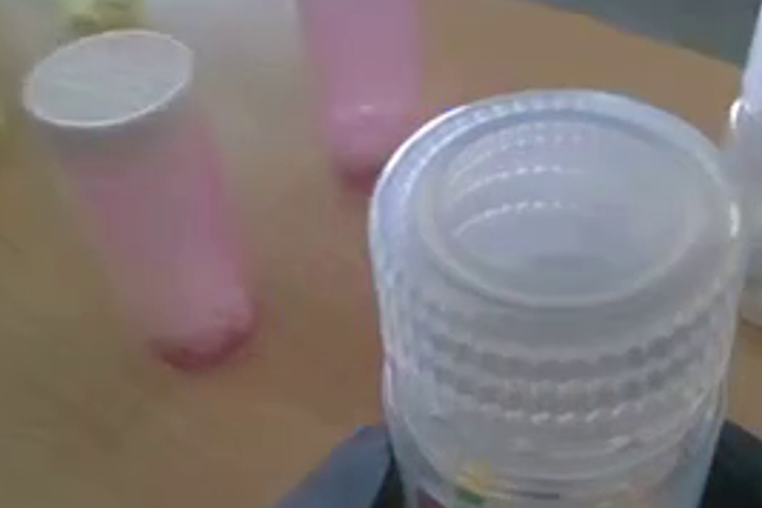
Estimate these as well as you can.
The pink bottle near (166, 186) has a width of 0.025 m.
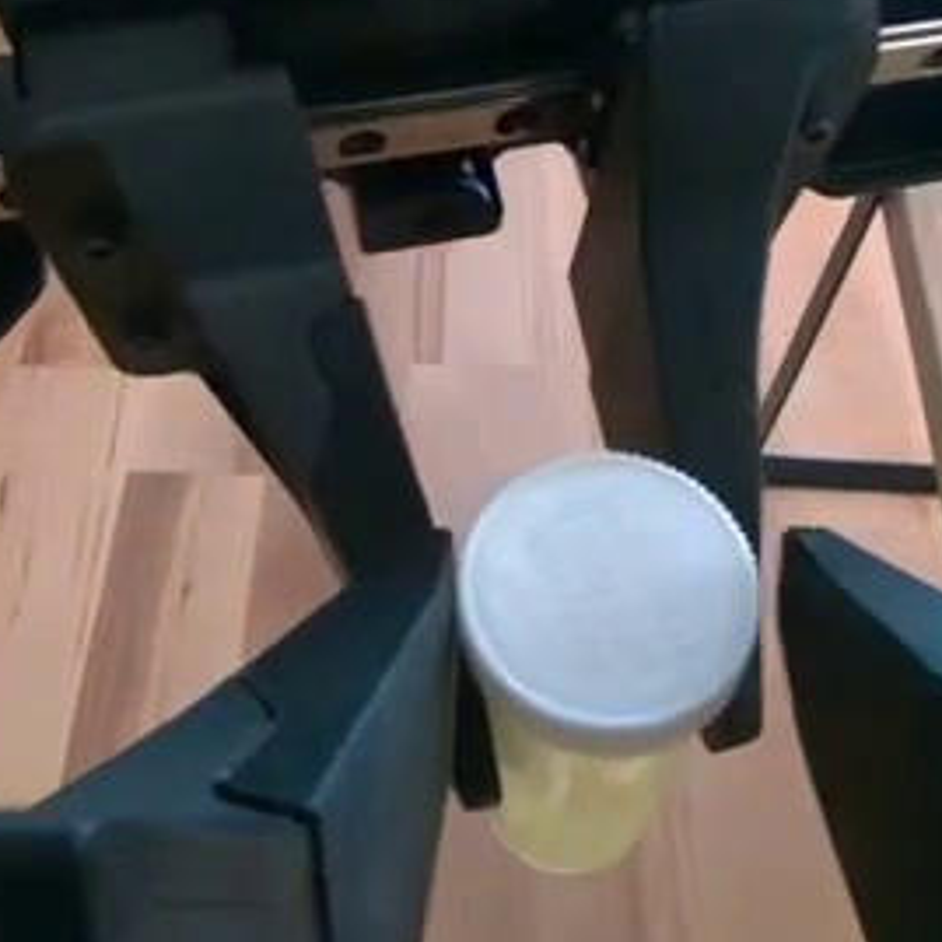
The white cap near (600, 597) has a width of 0.026 m.
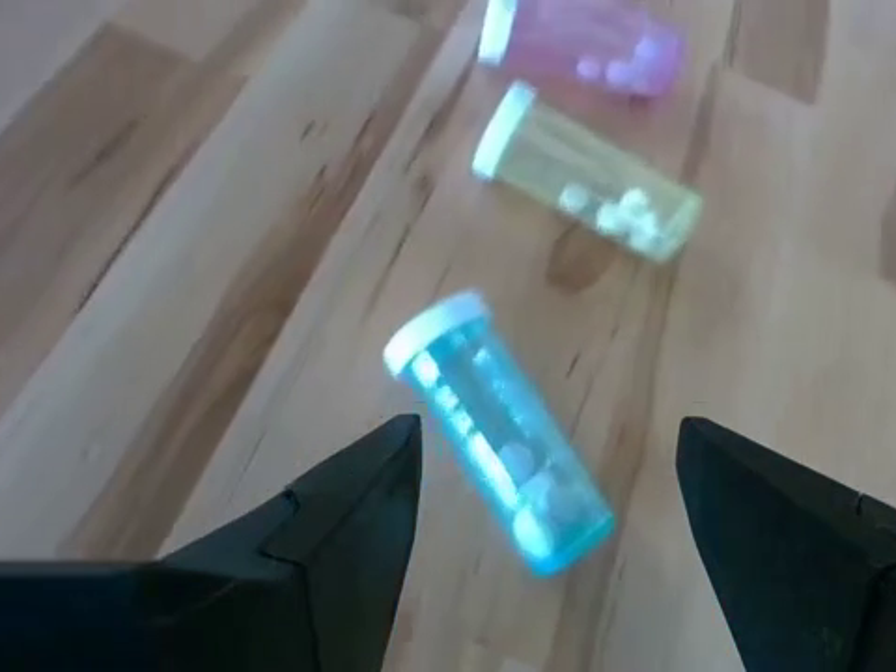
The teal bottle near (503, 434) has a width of 0.025 m.
